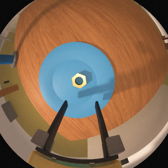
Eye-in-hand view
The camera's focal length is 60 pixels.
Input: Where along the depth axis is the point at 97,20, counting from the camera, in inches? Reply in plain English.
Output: The point at 97,20 lies at roughly 4.6 in from the camera.
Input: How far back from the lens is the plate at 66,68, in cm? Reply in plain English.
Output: From the lens, the plate at 66,68 is about 15.2 cm away.
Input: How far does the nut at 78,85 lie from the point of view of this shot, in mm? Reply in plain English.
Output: The nut at 78,85 sits 143 mm from the camera.
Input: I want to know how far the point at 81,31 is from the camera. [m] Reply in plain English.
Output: Measured from the camera, the point at 81,31 is 0.131 m away.
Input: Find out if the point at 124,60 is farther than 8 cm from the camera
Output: Yes
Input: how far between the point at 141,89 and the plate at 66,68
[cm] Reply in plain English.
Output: The Euclidean distance from the point at 141,89 to the plate at 66,68 measures 28.3 cm.
